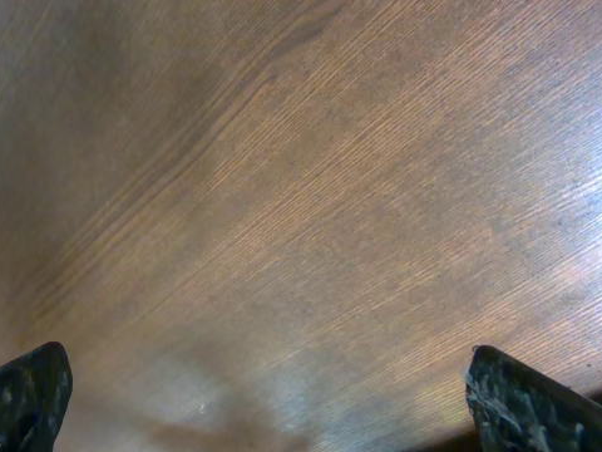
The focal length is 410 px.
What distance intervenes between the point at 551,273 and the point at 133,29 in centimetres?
35.0

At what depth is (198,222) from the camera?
1.119ft

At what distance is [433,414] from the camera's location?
33.4 cm

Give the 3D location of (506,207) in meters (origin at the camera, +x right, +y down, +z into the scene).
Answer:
(0.133, -0.012, 0.276)

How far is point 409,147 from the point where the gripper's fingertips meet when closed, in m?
0.221

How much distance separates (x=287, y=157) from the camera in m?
0.305

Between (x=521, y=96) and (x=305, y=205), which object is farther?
(x=305, y=205)

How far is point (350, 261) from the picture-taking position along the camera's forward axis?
31.5 centimetres

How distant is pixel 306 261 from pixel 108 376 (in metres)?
0.272

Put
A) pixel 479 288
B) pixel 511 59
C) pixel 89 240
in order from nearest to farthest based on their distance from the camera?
pixel 511 59 < pixel 479 288 < pixel 89 240

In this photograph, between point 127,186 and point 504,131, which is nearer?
point 504,131

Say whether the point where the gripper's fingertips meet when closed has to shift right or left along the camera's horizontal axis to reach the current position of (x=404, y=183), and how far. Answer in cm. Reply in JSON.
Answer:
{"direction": "right", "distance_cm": 7.9}

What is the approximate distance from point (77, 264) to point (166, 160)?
0.158 meters

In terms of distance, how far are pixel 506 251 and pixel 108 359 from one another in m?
0.389

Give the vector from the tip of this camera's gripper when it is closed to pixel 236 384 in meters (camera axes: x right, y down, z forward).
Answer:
(-0.054, 0.115, 0.286)

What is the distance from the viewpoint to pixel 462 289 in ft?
0.982

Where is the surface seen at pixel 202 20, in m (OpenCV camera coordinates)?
(-0.073, -0.151, 0.292)

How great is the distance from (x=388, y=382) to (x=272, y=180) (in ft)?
0.616

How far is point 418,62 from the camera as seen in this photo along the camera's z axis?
0.265 meters

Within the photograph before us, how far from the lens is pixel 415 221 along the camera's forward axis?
0.964 feet

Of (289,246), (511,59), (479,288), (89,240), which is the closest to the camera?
(511,59)

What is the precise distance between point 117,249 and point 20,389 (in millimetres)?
323

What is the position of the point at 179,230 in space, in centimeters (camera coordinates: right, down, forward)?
(-10.6, 0.4, 34.8)

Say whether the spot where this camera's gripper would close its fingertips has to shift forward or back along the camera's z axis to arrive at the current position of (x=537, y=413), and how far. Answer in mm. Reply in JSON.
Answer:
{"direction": "back", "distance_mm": 19}

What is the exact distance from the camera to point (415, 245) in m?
0.299

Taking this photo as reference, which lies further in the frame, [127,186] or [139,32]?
[127,186]

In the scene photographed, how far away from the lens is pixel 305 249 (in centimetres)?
32.2
